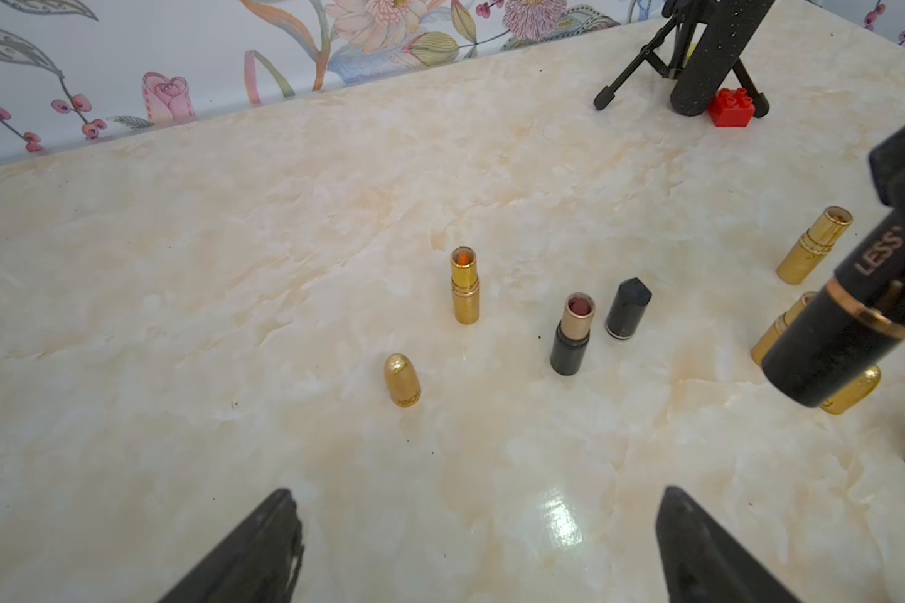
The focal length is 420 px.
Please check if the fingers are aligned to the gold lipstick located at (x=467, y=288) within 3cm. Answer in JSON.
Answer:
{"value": false}
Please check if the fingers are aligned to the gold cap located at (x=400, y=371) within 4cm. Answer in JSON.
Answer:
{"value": false}
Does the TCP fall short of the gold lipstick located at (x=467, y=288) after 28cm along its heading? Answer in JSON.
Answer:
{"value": false}
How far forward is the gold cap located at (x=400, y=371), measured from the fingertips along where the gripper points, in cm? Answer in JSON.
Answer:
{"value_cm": 12.9}
